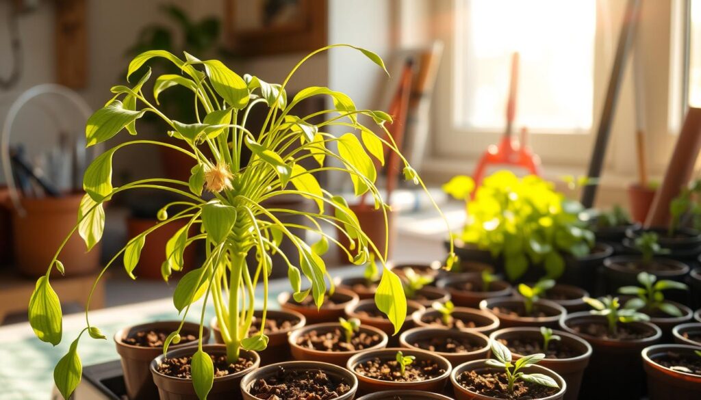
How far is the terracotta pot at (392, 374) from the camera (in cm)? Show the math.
Opposite edges: (347, 368), (452, 367)
True span ≈ 10.0 cm
Span in pixels = √((452 − 347)² + (368 − 367)²) = 105 px
Focal length ≈ 690 px
Depth = focal length × true span ÷ span in pixels = 690 × 10.0 ÷ 105 = 65.7 cm
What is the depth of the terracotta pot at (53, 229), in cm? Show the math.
Opposite edges: (13, 243), (101, 243)
True span ≈ 21.2 cm
Span in pixels = 101 − 13 = 88 px
Depth = focal length × true span ÷ span in pixels = 690 × 21.2 ÷ 88 = 166.2 cm
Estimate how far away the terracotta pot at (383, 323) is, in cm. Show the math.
Opposite edges: (345, 308), (424, 310)
True span ≈ 10.2 cm
Span in pixels = √((424 − 345)² + (310 − 308)²) = 79 px
Depth = focal length × true span ÷ span in pixels = 690 × 10.2 ÷ 79 = 89.1 cm
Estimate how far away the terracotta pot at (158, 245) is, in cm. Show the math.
Opposite edges: (127, 219), (194, 267)
True span ≈ 20.1 cm
Span in pixels = √((194 − 127)² + (267 − 219)²) = 82 px
Depth = focal length × true span ÷ span in pixels = 690 × 20.1 ÷ 82 = 169.1 cm
